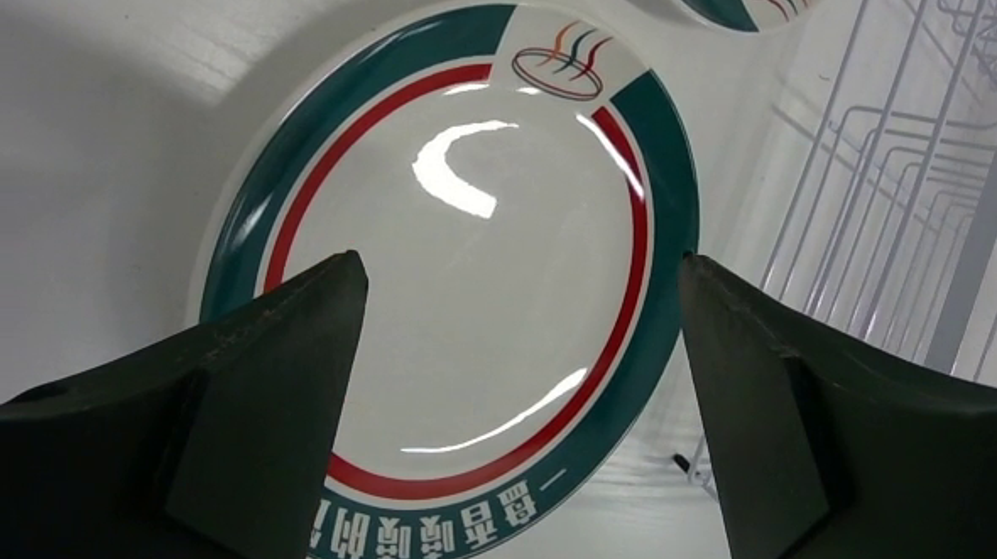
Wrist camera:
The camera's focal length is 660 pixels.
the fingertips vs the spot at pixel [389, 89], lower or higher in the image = lower
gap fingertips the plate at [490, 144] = 9.2 centimeters
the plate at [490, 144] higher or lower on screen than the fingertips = higher
